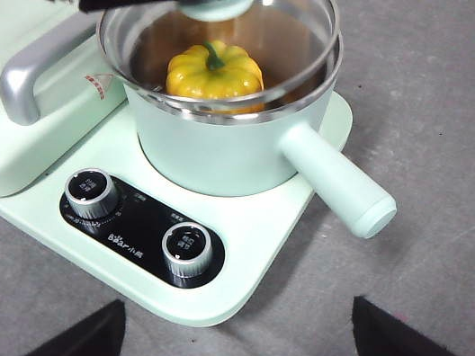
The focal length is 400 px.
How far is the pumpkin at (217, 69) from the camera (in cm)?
32.3
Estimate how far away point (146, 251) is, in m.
0.29
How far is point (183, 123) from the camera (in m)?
0.25
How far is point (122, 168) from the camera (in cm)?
32.7
